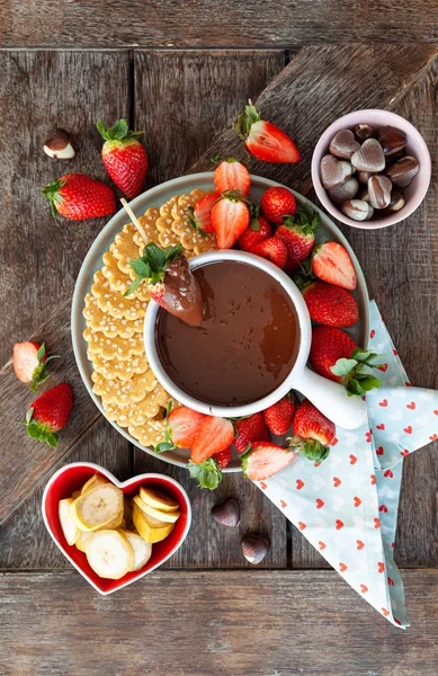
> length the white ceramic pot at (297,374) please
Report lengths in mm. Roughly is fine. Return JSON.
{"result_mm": 169}
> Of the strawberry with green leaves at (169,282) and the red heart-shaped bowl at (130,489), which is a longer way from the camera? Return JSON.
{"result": "red heart-shaped bowl"}
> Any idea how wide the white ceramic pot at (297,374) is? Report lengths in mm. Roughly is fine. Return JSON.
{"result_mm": 97}
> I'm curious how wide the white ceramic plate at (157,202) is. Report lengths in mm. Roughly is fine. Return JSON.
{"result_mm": 222}
